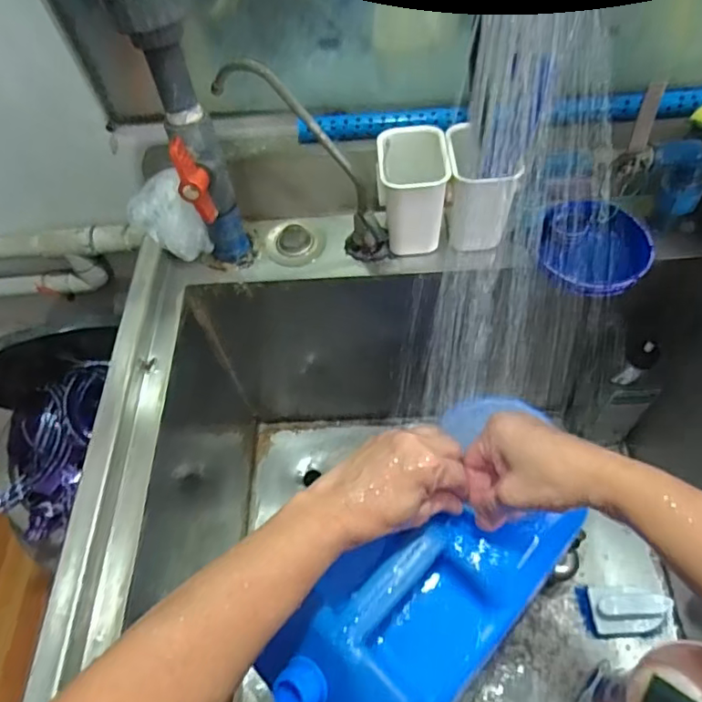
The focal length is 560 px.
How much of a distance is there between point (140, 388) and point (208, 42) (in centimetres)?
40.6

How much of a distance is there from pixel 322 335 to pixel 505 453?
63.4cm

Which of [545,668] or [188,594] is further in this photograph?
[545,668]

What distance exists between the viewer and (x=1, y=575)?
1.303 m

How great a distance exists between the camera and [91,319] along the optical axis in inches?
38.57

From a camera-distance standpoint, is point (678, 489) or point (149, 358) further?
point (149, 358)

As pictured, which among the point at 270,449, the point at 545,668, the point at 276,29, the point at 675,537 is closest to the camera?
the point at 675,537

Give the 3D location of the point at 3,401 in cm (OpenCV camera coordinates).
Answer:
(-46.6, 6.8, 74.4)

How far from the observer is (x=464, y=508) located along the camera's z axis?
451 mm

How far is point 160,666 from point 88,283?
2.326 feet

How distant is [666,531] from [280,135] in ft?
1.894

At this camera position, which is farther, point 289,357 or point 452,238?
point 289,357

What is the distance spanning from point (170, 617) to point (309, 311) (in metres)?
0.709

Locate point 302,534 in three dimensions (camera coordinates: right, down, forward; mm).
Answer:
(-32, 122, 367)

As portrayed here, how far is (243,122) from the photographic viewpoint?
0.685 meters

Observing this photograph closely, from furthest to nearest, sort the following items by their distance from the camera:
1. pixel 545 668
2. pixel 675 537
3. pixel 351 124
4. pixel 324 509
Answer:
pixel 545 668 > pixel 351 124 > pixel 324 509 > pixel 675 537

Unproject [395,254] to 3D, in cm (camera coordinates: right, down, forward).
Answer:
(5.1, -11.2, 64.6)

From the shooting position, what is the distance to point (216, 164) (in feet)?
1.910

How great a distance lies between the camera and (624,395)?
76.6 cm

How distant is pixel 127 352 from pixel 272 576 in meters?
0.325

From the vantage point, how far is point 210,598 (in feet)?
1.074

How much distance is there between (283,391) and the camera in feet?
3.200

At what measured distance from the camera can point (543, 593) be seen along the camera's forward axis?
79.0 cm
